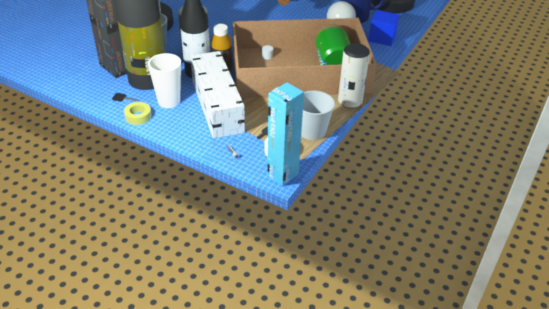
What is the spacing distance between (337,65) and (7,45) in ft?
2.63

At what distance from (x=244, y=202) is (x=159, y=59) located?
0.89 m

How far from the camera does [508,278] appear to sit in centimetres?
183.6

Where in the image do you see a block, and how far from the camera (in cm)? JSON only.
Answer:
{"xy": [383, 27], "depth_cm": 145.0}

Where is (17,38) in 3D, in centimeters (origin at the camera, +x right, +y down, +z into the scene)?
(-63.1, -28.5, 146.6)

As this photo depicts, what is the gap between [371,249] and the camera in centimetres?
190.8

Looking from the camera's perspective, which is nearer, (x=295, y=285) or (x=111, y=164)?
(x=295, y=285)

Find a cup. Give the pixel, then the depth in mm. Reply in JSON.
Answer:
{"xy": [316, 121], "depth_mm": 1160}

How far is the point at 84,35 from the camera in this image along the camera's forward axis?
4.865 feet

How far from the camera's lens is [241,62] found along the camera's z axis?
4.597 feet

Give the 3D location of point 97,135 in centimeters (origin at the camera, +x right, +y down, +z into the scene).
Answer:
(-67.9, -7.4, 229.3)

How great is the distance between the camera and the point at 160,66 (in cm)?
125.7

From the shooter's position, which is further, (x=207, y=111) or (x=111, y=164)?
(x=111, y=164)

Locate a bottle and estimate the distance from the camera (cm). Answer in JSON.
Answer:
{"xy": [222, 44], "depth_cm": 132.1}

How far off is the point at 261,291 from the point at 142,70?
2.651ft

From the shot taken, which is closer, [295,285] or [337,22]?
[337,22]

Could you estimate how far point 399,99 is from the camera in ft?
8.23

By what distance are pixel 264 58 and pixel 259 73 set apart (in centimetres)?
16.0

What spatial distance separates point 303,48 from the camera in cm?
145.1

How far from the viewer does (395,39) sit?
1.50 metres
